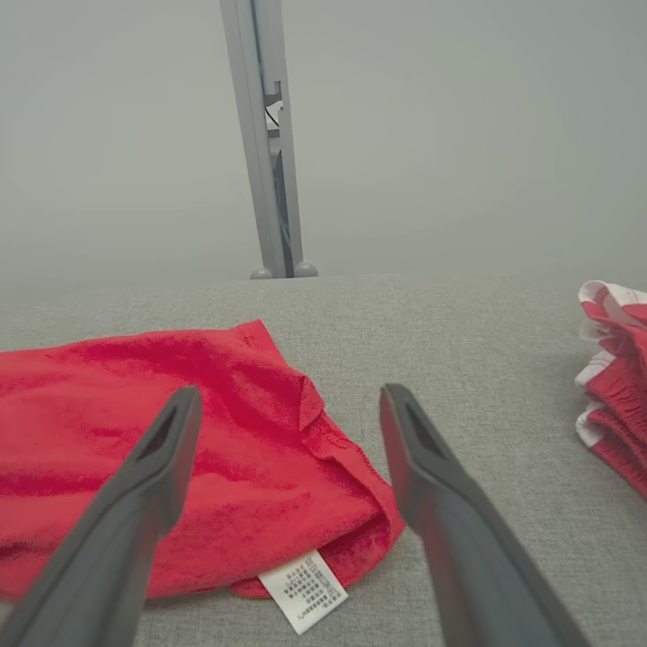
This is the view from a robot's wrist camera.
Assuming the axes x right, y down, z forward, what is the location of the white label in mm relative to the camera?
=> [8, 92, 180]
